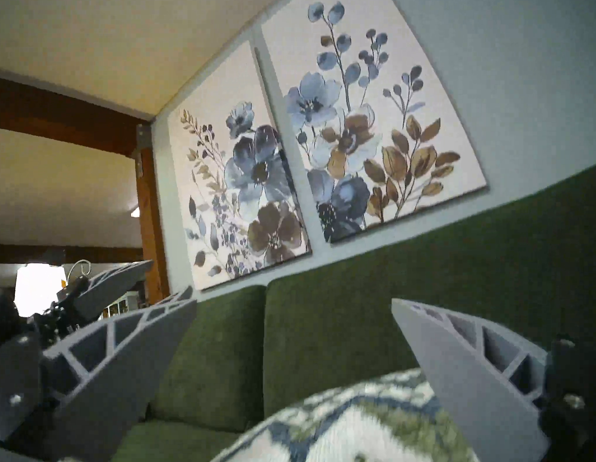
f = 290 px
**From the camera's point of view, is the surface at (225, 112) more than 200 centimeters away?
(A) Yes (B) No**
(B)

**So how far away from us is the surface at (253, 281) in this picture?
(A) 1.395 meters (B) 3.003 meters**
(A)

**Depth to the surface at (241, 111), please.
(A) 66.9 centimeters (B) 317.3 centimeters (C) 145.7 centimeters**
(C)

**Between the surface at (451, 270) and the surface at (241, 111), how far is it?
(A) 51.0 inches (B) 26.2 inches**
(A)

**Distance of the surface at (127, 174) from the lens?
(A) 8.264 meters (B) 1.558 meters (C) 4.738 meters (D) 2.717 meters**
(D)

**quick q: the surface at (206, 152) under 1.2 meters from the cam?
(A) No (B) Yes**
(A)

